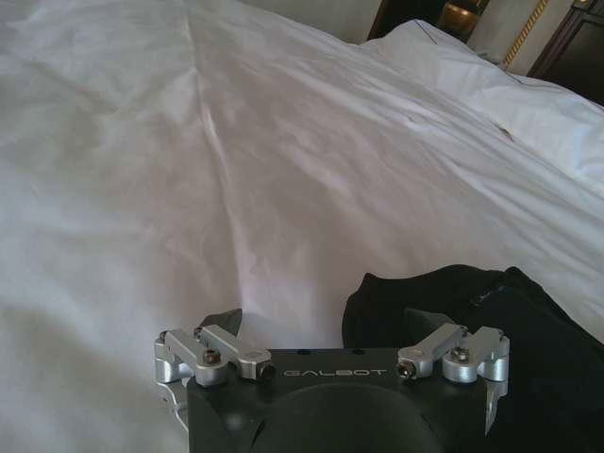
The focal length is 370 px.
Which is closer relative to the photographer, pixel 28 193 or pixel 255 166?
pixel 28 193

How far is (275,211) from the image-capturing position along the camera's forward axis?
0.948ft

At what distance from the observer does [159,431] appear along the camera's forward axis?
0.155 m

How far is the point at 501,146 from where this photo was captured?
2.237ft

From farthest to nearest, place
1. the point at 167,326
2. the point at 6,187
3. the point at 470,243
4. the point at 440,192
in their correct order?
the point at 440,192 → the point at 470,243 → the point at 6,187 → the point at 167,326

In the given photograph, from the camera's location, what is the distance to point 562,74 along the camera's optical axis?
1.747 metres

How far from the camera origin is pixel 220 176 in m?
0.300

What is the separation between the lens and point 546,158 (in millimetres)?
788

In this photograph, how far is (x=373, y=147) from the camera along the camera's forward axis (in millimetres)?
496

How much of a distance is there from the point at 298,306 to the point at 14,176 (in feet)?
0.658

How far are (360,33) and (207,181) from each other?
3.433 meters

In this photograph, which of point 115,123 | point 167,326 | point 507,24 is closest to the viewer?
point 167,326

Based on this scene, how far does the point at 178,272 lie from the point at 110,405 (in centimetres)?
7.8

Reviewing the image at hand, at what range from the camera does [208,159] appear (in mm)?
316

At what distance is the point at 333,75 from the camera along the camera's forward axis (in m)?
0.739

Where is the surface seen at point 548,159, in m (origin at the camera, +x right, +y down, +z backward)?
(0.521, -0.155, -0.784)

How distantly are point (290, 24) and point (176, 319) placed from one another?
1.087m

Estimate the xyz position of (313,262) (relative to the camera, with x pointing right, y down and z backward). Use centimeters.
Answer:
(0.7, 2.2, -26.1)

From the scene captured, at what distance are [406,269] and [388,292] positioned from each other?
66 mm

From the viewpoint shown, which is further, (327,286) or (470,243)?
(470,243)

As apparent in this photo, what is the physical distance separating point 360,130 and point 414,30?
908 mm

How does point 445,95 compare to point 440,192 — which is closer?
point 440,192

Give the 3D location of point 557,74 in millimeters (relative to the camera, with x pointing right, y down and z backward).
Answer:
(1214, -756, -1765)
